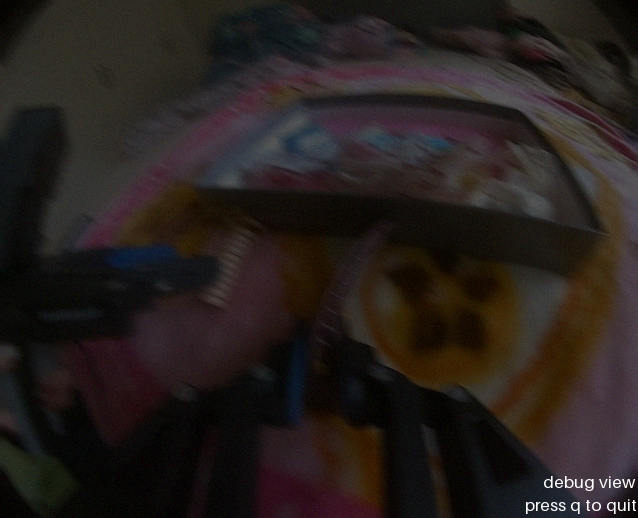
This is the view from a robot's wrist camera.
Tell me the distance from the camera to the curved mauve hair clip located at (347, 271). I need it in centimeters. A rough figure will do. 12
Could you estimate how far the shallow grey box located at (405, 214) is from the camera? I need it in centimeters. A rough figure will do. 13
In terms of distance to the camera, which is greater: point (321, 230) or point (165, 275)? point (321, 230)
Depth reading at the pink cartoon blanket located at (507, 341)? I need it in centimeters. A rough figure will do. 10
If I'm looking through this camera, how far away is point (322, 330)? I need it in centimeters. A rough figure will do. 11
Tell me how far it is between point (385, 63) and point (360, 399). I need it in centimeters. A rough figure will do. 106
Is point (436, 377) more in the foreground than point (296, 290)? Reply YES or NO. YES.
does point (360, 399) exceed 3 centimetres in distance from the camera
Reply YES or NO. YES.
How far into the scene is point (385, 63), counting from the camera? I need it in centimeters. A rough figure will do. 72
